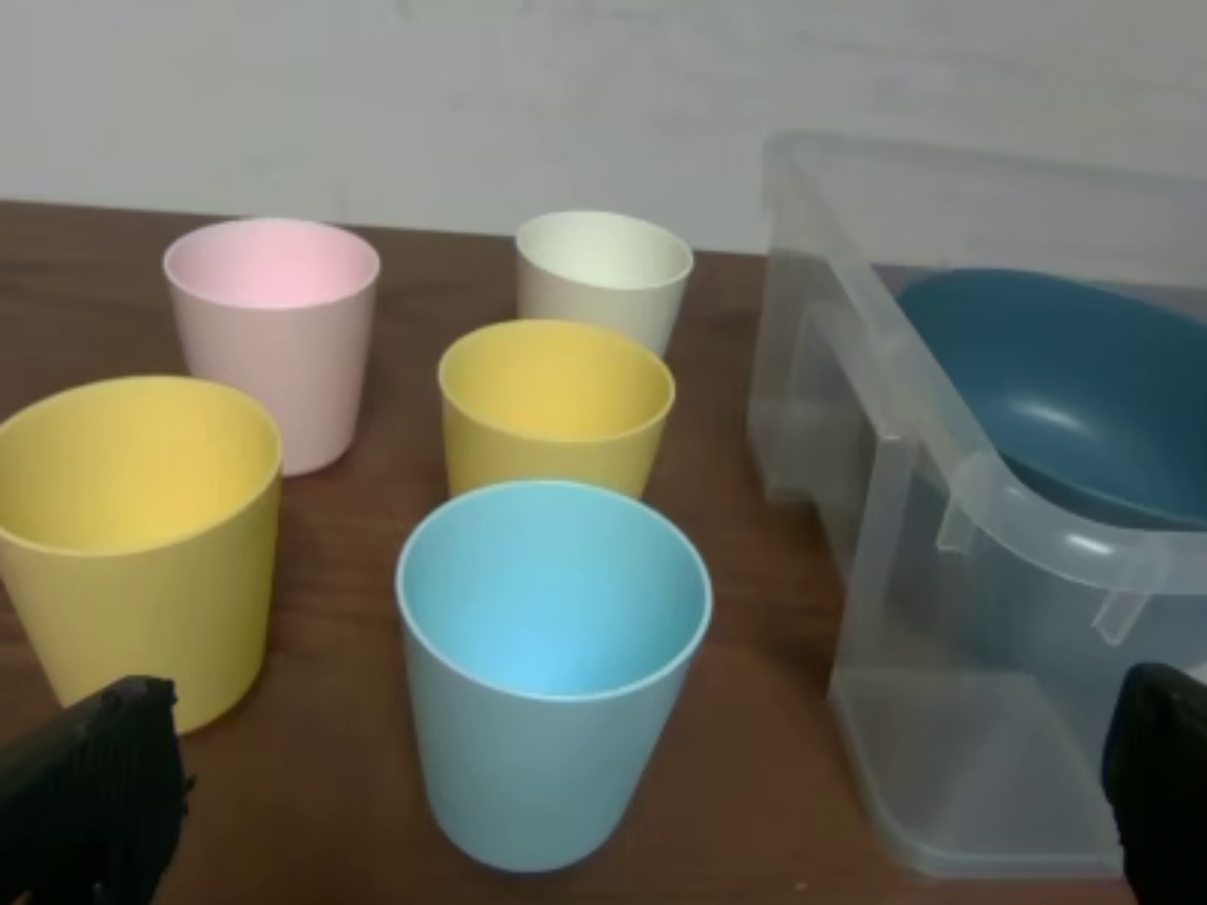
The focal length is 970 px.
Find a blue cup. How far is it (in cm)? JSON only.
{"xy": [554, 583], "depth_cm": 27.7}
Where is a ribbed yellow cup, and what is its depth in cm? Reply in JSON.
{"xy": [123, 479], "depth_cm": 29.3}
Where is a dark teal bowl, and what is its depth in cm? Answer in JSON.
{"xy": [1145, 419], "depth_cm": 40.1}
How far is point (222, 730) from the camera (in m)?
0.282
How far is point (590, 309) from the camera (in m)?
0.392
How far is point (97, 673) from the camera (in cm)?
24.9
